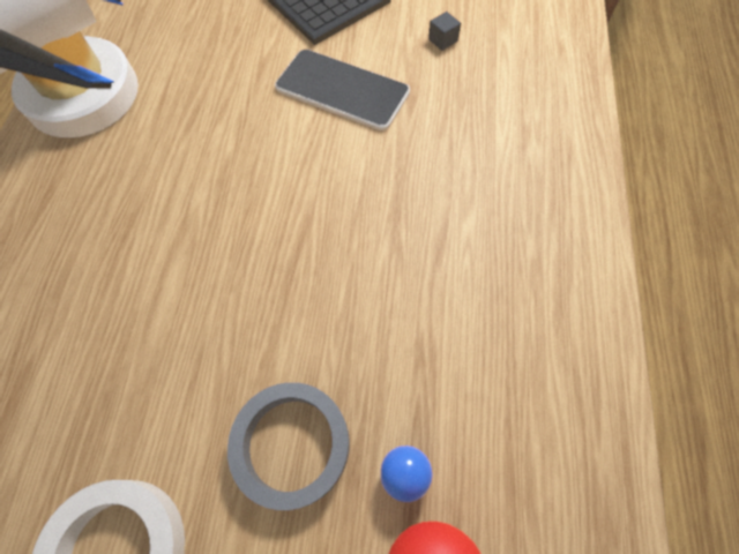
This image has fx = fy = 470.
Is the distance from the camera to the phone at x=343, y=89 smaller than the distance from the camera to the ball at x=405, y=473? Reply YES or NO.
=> NO
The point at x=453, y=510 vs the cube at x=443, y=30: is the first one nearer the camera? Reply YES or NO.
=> YES
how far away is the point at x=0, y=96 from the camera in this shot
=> 59.7 in
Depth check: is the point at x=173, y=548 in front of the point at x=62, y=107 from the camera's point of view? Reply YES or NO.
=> YES
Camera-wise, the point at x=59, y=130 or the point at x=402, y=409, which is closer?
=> the point at x=402, y=409
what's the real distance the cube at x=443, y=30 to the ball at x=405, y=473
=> 20.2 in
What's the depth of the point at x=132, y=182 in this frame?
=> 21.2 in
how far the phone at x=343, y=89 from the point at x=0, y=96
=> 60.2 in
